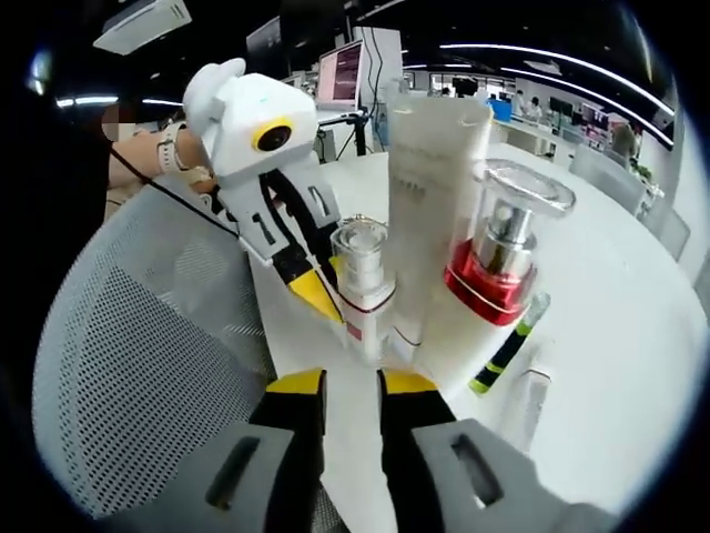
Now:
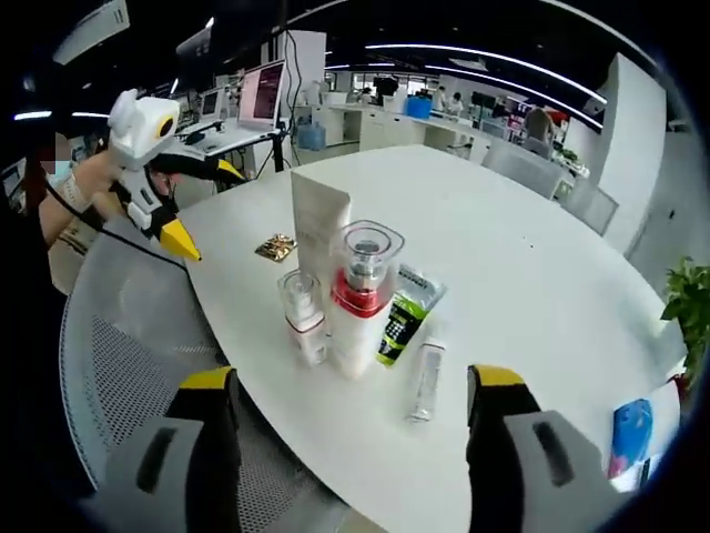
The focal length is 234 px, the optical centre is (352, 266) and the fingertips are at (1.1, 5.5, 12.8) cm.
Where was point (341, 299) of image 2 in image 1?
[459, 282]
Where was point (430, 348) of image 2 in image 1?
[536, 376]
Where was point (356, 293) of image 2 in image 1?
[491, 277]
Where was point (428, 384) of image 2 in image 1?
[529, 426]
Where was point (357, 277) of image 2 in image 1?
[500, 244]
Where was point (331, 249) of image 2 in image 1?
[451, 201]
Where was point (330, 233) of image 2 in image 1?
[452, 177]
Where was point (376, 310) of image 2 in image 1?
[518, 311]
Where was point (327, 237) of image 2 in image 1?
[447, 182]
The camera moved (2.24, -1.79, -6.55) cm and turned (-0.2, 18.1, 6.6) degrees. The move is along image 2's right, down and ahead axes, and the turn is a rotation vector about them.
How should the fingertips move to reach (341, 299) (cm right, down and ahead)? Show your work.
In image 1: (459, 282)
Lens distortion: too large to triangulate
Depth ≈ 15.4 cm
Right of the camera = (x - centre x) × depth / focal length = (341 - 352) × 15.4 / 234 = -0.7 cm
Down from the camera = (y - centre y) × depth / focal length = (299 - 266) × 15.4 / 234 = 2.2 cm
Offset = (right, down, depth) - fingertips = (-0.7, 2.2, 15.4) - (1.1, 5.5, 12.8) = (-1.8, -3.3, 2.6) cm
Is that point where the fingertips would close? no
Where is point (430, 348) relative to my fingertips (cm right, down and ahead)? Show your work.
In image 1: (536, 376)
Lens distortion: too large to triangulate
Depth ≈ 22.8 cm
Right of the camera ≈ 8.3 cm
Down from the camera ≈ 8.7 cm
Offset = (right, down, depth) - fingertips = (8.3, 8.7, 22.8) - (1.1, 5.5, 12.8) = (7.2, 3.2, 10.0) cm
Is that point where the fingertips would close? no
